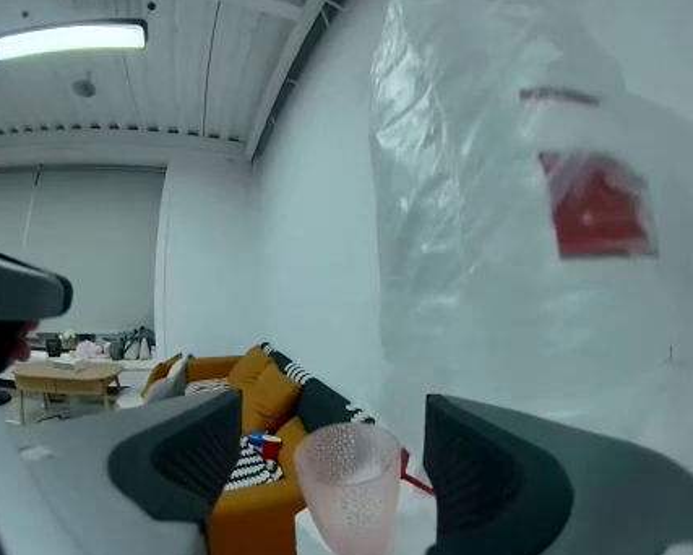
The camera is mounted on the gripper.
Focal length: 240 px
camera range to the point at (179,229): 2.14 m.
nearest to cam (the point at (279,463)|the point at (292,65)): The point at (279,463).
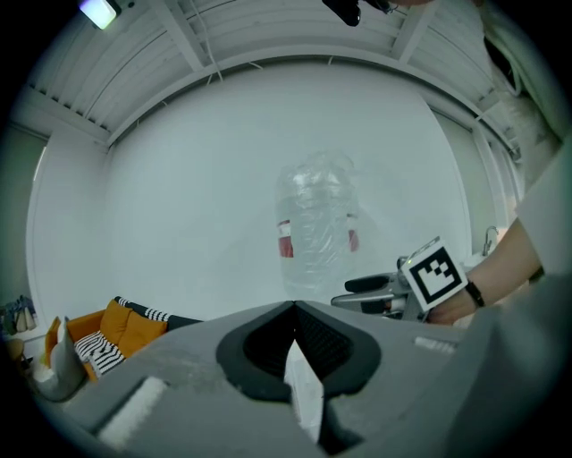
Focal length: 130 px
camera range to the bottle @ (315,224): 0.33 m.
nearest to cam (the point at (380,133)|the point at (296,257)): The point at (296,257).
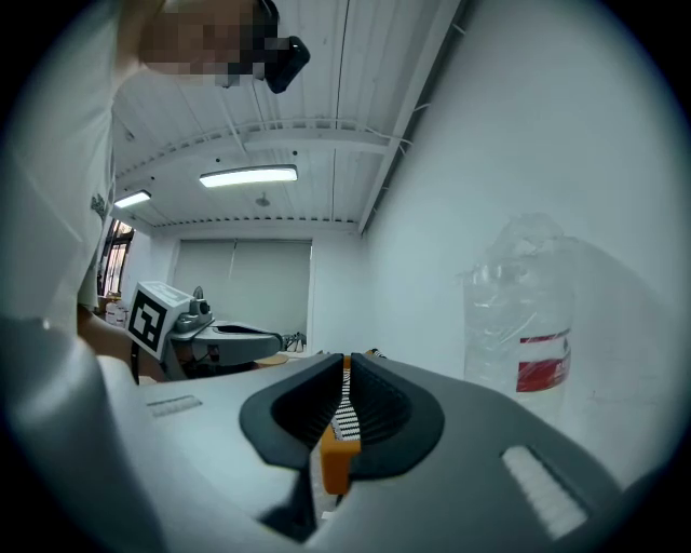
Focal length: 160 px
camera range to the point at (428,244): 1.03 m.
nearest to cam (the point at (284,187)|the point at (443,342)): The point at (443,342).
